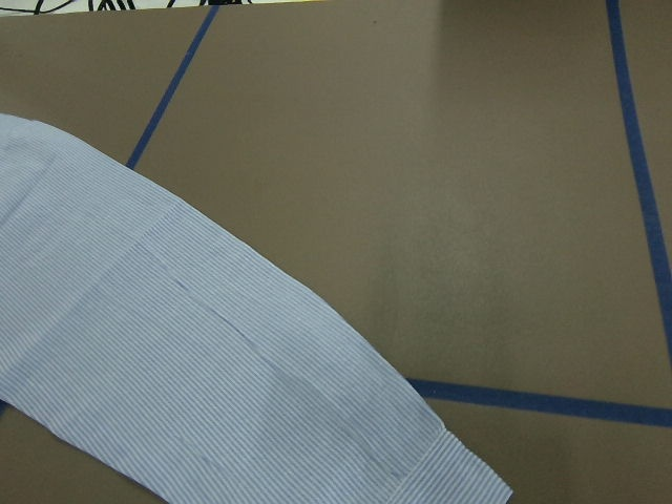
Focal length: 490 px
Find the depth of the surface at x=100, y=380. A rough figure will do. 12 inches
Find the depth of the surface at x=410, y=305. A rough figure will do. 12 inches
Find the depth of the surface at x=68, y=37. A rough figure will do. 22 inches
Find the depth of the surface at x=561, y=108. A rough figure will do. 15 inches
